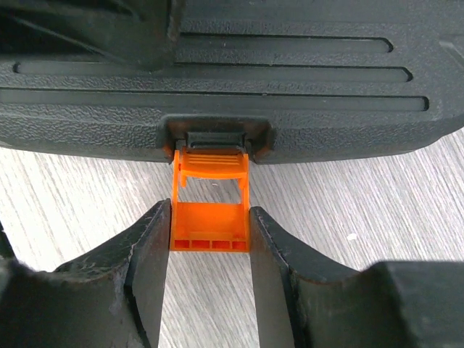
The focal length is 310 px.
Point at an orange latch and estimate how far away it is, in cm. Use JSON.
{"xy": [209, 168], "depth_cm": 14.1}
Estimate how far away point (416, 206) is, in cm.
19.8
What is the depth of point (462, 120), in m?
0.133
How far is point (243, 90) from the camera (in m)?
0.126
